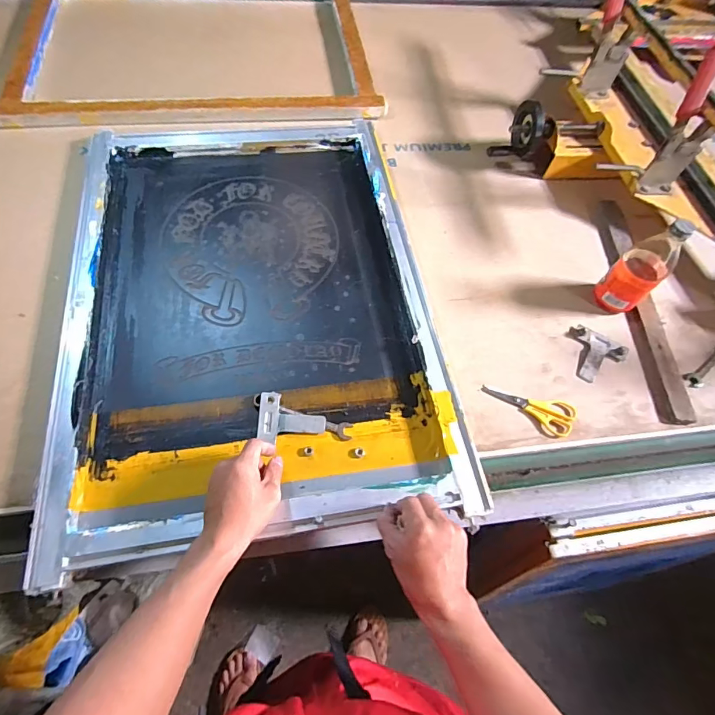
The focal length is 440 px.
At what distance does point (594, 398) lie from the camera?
2.174 ft

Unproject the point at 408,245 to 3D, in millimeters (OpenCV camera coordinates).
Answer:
(83, -187, 731)

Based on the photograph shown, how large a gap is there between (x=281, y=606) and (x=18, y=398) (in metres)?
1.03

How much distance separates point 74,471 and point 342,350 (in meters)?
0.38

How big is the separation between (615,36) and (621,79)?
139 millimetres

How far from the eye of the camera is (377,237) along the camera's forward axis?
0.75 meters

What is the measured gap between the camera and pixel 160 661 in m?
0.37

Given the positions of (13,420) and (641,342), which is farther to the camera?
(641,342)

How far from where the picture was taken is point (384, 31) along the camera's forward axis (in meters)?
1.09

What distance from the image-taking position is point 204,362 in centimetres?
63.2

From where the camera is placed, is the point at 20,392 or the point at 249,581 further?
the point at 249,581

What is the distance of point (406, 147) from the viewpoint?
907 mm

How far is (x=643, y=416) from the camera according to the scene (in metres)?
0.66

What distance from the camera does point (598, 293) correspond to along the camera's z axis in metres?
0.74

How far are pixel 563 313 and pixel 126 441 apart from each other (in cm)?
68.8

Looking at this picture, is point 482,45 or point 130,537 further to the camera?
point 482,45

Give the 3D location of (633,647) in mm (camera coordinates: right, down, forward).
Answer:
(856, 899, 1423)

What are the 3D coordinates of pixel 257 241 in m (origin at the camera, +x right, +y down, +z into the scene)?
(-0.174, -0.201, 0.749)

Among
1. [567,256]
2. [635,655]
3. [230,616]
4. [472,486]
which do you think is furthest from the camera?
[635,655]

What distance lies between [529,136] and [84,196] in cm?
81.2

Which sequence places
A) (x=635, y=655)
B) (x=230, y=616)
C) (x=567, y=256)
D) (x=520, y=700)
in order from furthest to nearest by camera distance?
(x=635, y=655) → (x=230, y=616) → (x=567, y=256) → (x=520, y=700)

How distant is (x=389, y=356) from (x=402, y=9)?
104.8 cm

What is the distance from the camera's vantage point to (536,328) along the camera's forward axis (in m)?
0.72
